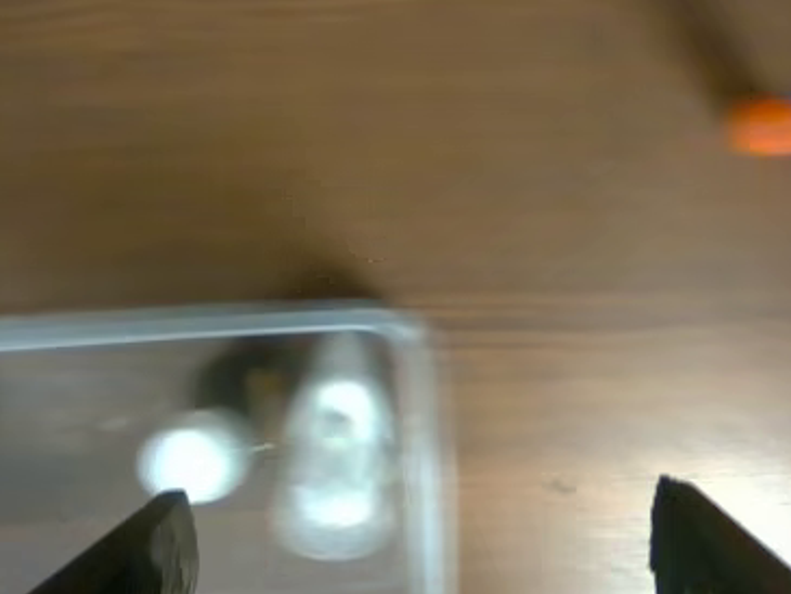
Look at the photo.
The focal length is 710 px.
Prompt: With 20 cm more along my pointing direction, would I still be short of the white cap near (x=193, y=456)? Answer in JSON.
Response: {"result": false}

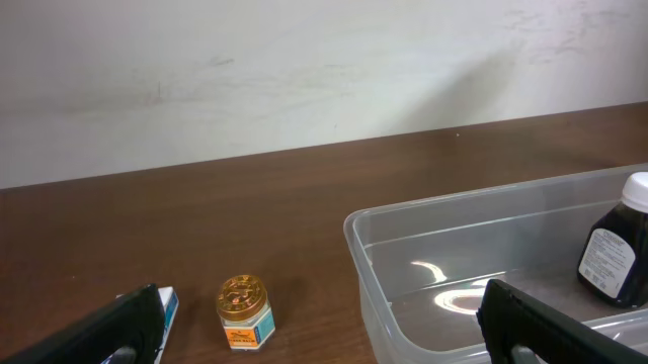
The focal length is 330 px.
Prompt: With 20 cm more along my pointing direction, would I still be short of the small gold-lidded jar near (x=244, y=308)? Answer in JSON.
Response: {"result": false}

